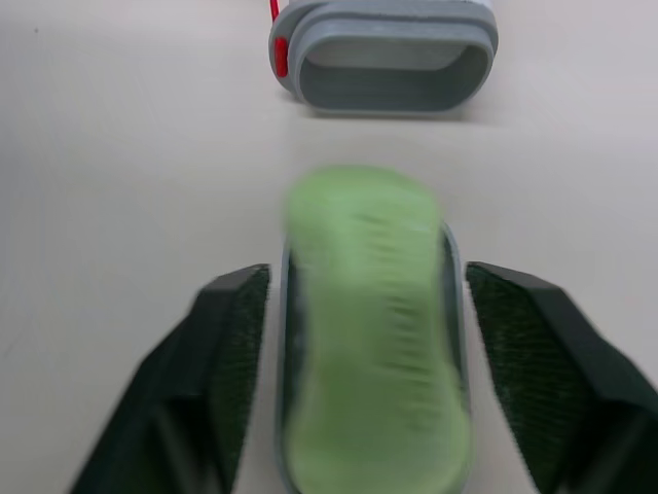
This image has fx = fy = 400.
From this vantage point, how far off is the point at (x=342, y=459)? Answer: 85 millimeters
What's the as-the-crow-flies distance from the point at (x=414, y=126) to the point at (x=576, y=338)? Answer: 103 millimeters
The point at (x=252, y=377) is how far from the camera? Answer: 91 millimeters
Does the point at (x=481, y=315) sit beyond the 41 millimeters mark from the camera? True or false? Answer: True
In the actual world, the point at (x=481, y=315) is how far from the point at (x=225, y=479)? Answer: 67 millimeters
